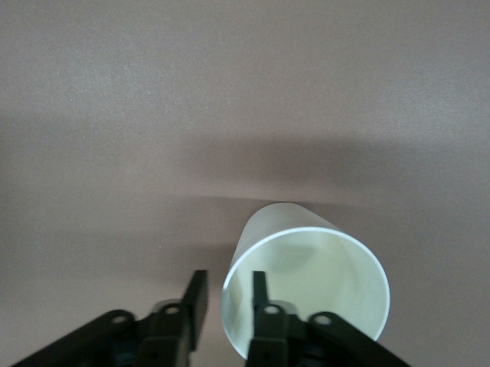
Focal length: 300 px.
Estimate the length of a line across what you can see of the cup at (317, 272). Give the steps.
Actual size ≈ 7.1 cm
Endpoints: (222, 286), (379, 264)
Size in pixels = sqrt((379 - 222)^2 + (286 - 264)^2) = 159 px
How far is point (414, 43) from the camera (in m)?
0.191
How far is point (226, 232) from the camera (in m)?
0.213
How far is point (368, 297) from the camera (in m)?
0.148
